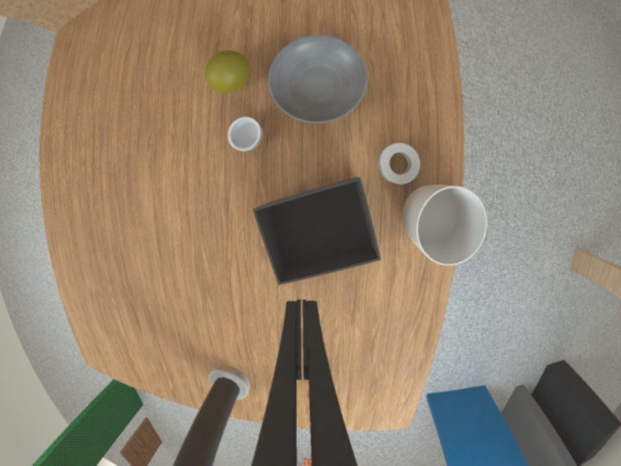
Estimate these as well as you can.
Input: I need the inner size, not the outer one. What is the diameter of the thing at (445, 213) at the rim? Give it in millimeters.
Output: 95
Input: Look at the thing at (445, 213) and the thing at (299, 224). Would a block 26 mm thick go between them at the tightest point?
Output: yes
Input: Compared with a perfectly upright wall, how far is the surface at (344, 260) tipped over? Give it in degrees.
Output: 0
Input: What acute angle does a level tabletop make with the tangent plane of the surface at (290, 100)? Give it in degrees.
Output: 33
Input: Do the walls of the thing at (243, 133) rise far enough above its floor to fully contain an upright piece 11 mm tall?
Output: yes
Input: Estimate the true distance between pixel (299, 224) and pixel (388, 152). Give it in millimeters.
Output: 166
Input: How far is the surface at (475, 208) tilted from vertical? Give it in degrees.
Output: 1
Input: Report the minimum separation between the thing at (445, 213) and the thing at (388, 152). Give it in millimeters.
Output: 17
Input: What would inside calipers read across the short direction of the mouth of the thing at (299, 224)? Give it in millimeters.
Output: 99
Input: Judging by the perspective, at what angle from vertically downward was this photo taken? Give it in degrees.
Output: 14
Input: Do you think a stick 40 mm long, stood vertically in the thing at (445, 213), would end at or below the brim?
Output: yes
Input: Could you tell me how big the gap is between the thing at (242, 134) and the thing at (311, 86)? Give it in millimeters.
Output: 39
